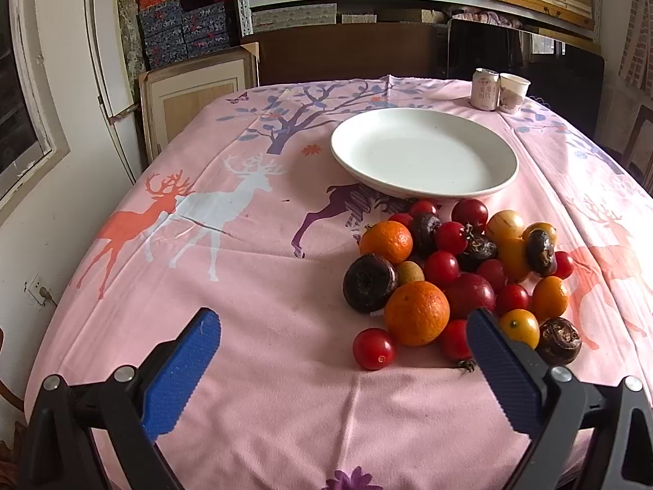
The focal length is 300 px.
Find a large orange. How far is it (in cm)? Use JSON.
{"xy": [416, 314], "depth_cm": 18.6}
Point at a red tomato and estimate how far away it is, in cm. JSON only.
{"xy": [373, 349], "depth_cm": 18.3}
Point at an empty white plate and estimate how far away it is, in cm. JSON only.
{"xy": [425, 155], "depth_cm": 41.1}
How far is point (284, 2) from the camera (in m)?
1.05
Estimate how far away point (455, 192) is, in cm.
34.4
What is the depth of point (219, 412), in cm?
16.1
